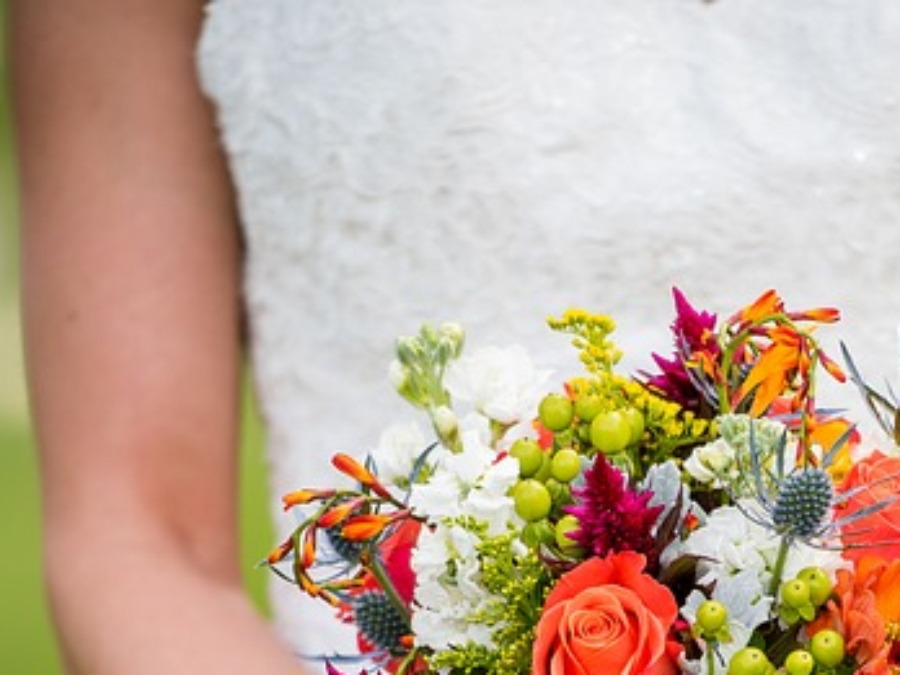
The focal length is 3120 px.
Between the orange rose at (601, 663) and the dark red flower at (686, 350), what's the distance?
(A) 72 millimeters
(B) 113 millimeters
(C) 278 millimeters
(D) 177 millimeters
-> (B) 113 millimeters
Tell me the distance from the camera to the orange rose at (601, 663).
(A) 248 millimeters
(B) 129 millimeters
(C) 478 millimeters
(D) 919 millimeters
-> (D) 919 millimeters
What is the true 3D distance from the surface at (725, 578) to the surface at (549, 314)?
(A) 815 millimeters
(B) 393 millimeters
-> (B) 393 millimeters
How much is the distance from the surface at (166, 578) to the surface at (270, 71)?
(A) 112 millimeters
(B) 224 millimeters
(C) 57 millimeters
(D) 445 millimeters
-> (B) 224 millimeters
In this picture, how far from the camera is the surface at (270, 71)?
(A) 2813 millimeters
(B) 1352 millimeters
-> (B) 1352 millimeters
